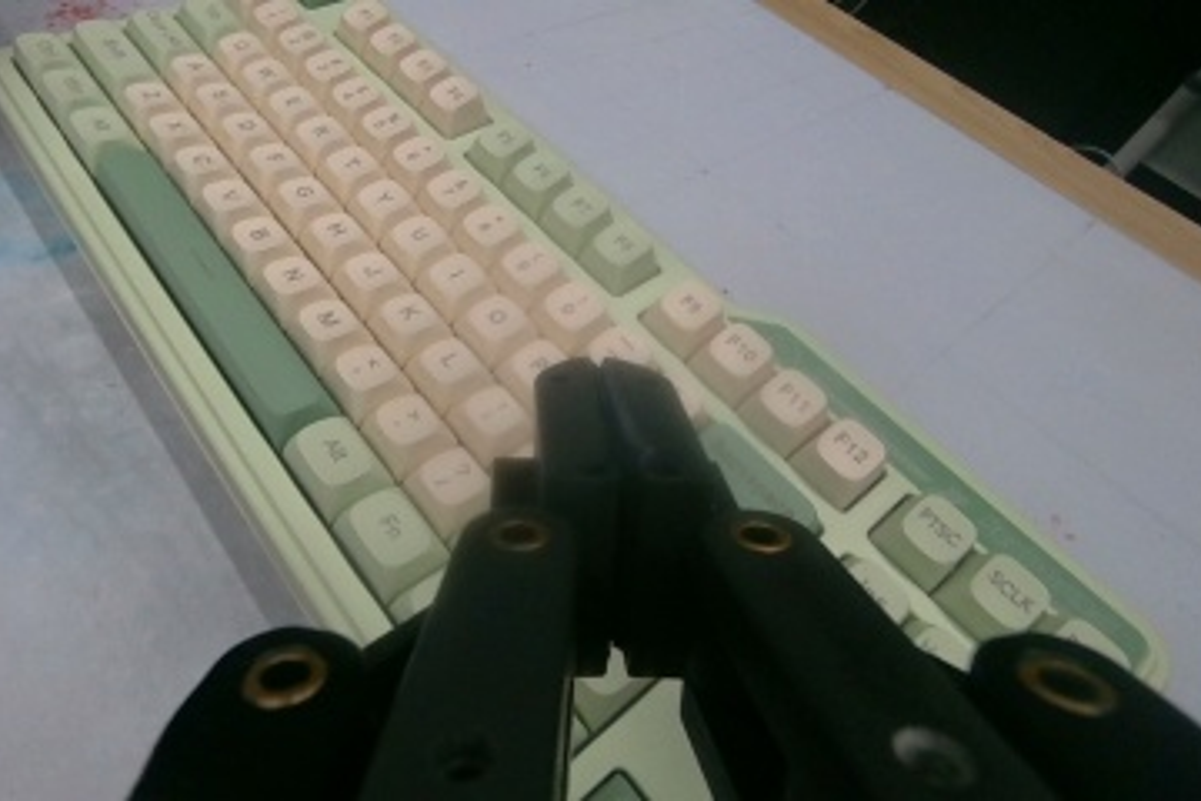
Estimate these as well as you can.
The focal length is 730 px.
Sweeping the green key at pixel (275, 382) away from the Ctrl key at pixel (992, 595) means moving it which way in the image, left or right? Answer in JSON. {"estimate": "left"}
A scan reads the image's pixels row by row starting from the top. Which does it reach first, the green key at pixel (275, 382) or the Ctrl key at pixel (992, 595)? Answer in JSON. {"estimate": "the green key"}
Assuming the lens faces south, is the green key at pixel (275, 382) west or east of the Ctrl key at pixel (992, 595)? Answer in JSON. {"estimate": "east"}
